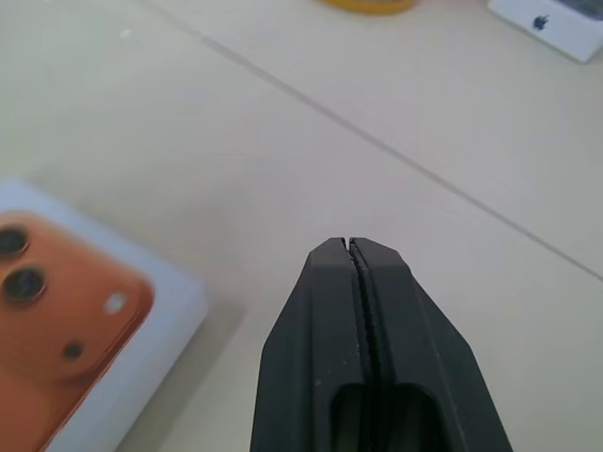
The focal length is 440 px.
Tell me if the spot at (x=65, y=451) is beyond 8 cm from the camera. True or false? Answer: True.
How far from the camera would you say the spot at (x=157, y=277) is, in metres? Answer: About 0.169 m.
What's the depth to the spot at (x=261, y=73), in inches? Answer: About 11.6 in.
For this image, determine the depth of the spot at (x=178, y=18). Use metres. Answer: About 0.318 m.
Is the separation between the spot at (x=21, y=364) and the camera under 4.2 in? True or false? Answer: False.
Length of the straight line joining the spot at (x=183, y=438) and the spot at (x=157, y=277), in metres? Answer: About 0.065 m.
